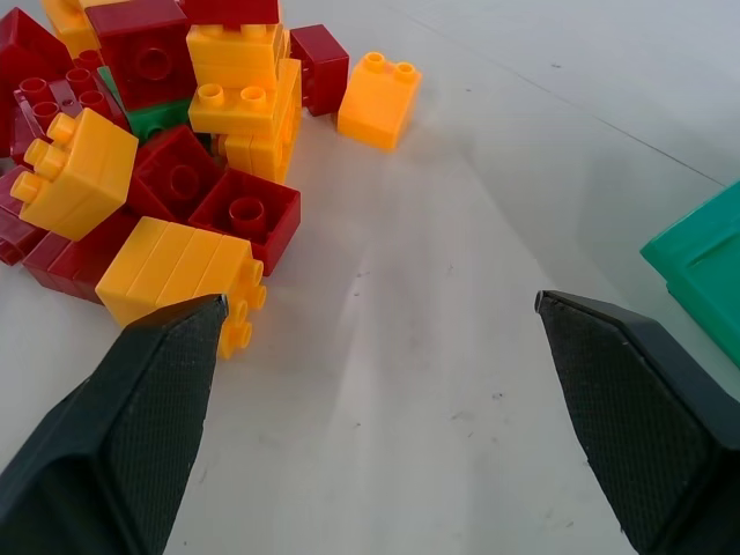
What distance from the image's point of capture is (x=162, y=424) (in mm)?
69

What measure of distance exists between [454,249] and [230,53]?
4.17 inches

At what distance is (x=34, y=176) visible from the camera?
11.6 centimetres

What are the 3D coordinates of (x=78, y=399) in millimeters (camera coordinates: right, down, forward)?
(-39, 17, 61)

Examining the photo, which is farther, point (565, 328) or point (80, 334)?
point (80, 334)

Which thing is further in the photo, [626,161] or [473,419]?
[626,161]

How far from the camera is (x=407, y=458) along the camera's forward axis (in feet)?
0.452

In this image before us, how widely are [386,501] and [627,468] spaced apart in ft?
0.255

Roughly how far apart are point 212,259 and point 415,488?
89 millimetres

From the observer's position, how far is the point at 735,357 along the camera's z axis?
158mm

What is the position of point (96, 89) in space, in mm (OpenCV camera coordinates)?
(-95, -66, 159)

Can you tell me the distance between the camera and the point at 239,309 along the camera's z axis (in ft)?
0.449

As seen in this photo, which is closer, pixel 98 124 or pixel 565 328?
pixel 565 328

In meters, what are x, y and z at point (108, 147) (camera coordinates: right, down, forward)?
(-0.072, -0.036, 0.126)

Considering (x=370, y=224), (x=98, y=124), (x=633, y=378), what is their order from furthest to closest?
1. (x=370, y=224)
2. (x=98, y=124)
3. (x=633, y=378)

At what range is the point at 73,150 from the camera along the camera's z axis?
11.6 cm

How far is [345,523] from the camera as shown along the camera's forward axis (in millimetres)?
126

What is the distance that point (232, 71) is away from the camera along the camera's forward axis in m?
0.147

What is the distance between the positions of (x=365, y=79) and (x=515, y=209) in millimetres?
91

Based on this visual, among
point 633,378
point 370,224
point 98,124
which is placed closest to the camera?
point 633,378

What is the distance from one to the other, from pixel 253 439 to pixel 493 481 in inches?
2.86

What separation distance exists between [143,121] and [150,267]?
0.060 m

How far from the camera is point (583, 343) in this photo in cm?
8.4
